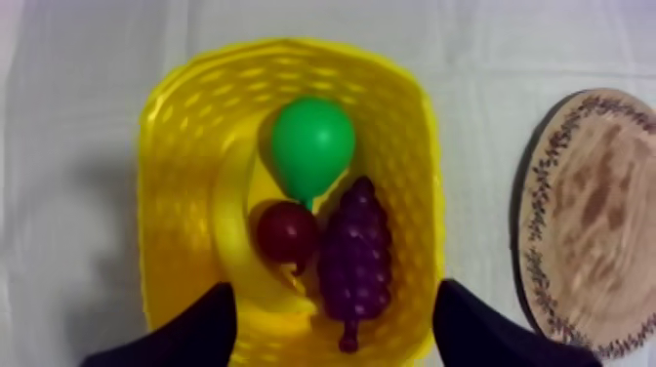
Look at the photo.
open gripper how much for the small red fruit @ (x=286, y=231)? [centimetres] Close to 4.8cm.
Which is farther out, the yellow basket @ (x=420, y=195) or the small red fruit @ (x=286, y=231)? The small red fruit is the farther one.
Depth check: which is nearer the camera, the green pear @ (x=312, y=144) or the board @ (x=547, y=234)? The green pear is the nearer one.
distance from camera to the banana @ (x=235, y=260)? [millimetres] The camera is 300mm from the banana @ (x=235, y=260).
